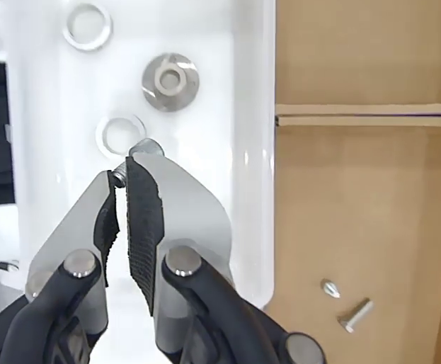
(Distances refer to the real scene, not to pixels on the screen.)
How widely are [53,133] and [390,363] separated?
43.4 cm

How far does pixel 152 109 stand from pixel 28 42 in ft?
0.42

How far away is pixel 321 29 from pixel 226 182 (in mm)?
172

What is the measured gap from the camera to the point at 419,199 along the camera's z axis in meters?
0.38

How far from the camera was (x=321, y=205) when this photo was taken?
1.197ft

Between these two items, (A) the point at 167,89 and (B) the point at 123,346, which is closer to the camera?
(A) the point at 167,89

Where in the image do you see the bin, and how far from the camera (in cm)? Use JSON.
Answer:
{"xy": [236, 30], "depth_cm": 33.2}

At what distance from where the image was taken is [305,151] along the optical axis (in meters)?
0.36

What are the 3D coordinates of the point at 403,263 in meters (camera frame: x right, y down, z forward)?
(0.181, 0.084, 0.382)

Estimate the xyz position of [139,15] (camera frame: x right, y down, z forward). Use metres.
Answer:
(-0.081, -0.162, 0.321)

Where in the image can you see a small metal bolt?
(143, 147)

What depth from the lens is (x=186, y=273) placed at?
83 mm

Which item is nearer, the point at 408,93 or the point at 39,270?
the point at 39,270

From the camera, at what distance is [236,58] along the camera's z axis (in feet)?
1.10

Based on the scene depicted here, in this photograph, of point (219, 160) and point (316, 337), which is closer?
point (219, 160)

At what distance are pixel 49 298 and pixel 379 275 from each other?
0.37 m

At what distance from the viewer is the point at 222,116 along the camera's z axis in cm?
34.1

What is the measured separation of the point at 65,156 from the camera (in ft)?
1.08

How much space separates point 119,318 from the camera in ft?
1.18
